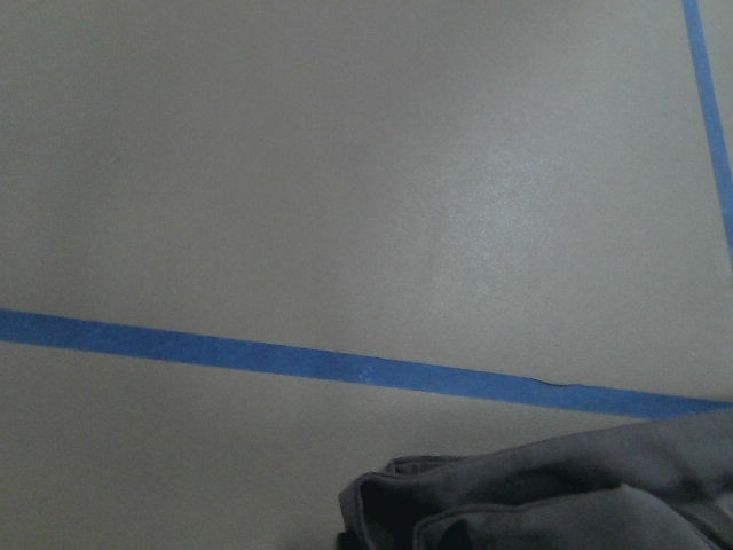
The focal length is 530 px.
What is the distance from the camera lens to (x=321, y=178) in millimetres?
210

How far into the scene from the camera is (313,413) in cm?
17.9

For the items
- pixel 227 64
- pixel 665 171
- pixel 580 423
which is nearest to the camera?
pixel 580 423

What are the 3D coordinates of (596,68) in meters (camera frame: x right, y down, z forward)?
(0.112, -0.103, 0.261)

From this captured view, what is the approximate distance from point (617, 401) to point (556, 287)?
49mm

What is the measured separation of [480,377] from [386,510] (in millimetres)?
57

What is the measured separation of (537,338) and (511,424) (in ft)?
0.116

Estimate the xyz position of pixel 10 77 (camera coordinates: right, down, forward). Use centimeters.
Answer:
(-13.3, -7.5, 19.8)

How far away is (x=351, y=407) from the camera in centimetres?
18.2

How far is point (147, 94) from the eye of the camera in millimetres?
207

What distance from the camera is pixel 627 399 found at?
20.3 centimetres

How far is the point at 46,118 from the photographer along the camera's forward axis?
19.5 centimetres

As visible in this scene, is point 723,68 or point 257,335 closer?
point 257,335

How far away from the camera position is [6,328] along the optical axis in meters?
0.169

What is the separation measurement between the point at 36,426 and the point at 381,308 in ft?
0.383

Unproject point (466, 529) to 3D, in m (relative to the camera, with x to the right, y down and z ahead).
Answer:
(0.032, 0.082, 0.173)

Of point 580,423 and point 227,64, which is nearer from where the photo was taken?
point 580,423

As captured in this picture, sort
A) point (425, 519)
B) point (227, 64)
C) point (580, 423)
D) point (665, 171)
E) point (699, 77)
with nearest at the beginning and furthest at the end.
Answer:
point (425, 519)
point (580, 423)
point (227, 64)
point (665, 171)
point (699, 77)

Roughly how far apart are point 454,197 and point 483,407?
0.277 ft

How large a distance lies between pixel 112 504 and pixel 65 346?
5.1cm

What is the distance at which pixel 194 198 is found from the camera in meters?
0.196

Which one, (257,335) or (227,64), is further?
(227,64)

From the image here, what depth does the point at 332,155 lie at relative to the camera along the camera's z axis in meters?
0.214
